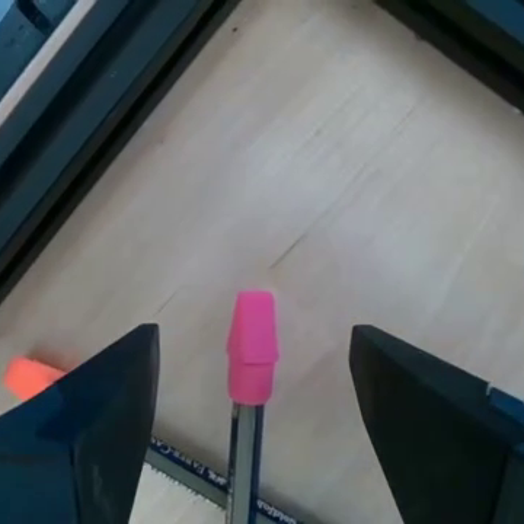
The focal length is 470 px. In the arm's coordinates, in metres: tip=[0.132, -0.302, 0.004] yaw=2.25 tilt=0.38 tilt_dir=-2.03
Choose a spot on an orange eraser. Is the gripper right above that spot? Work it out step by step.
Orange eraser: pixel (31, 376)
Spot straight below the gripper: (263, 341)
Error right in the image ≈ -0.063 m
Error up in the image ≈ -0.013 m
Image right, in the arm's axes = (cos(yaw), sin(yaw)) = (cos(2.25), sin(2.25)) = (-0.628, 0.778)
Image up, in the arm's axes = (-sin(yaw), cos(yaw)) = (-0.778, -0.628)
Move = error right × image right + error up × image up = -0.063 × (-0.628, 0.778) + (-0.013) × (-0.778, -0.628) = (0.050, -0.041) m
New position = tip + move = (0.132, -0.302) + (0.050, -0.041) = (0.182, -0.343) m
Distance to move = √(0.050² + (-0.041)²) = 0.065 m
Lined up (within 0.02 m)? 0.065 ≥ 0.02, so no
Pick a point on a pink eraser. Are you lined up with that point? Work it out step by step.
Pink eraser: pixel (251, 347)
Spot straight below the gripper: (263, 341)
Error right in the image ≈ -0.002 m
Error up in the image ≈ -0.001 m
Image right, in the arm's axes = (cos(yaw), sin(yaw)) = (cos(2.25), sin(2.25)) = (-0.628, 0.778)
Image up, in the arm's axes = (-sin(yaw), cos(yaw)) = (-0.778, -0.628)
Move = error right × image right + error up × image up = -0.002 × (-0.628, 0.778) + (-0.001) × (-0.778, -0.628) = (0.002, -0.001) m
New position = tip + move = (0.132, -0.302) + (0.002, -0.001) = (0.134, -0.303) m
Distance to move = √(0.002² + (-0.001)²) = 0.002 m
Lined up (within 0.02 m)? 0.002 < 0.02, so yes
